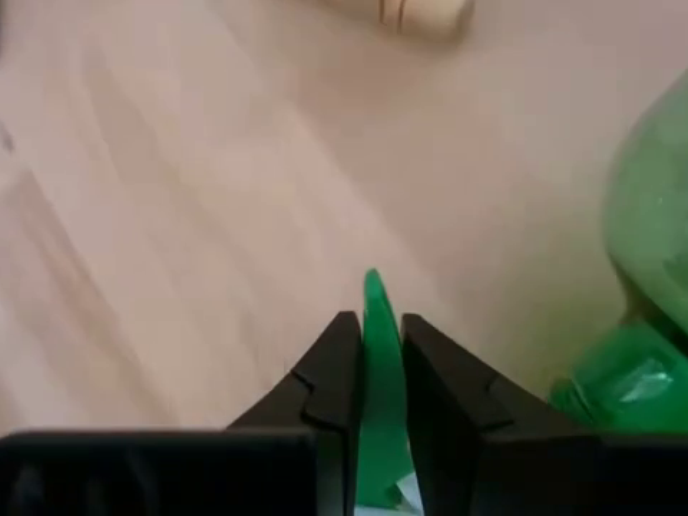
From where the picture was taken, pixel (280, 115) is about 163 millimeters away.
Taking depth into account, pixel (142, 118) and pixel (128, 250) are 50 millimeters apart.
Looking through the camera, pixel (142, 118) is about 171 millimeters away.
The range from the camera to pixel (324, 23) is 167 millimeters.
Between pixel (128, 250) and pixel (430, 485), the object deeper in the scene is pixel (128, 250).
Going straight from pixel (70, 387) to pixel (324, 23) covers 155 millimeters.
The estimated depth of pixel (199, 96) from the camera is 169 millimeters.
Pixel (70, 387) appears at a camera distance of 156 millimeters.
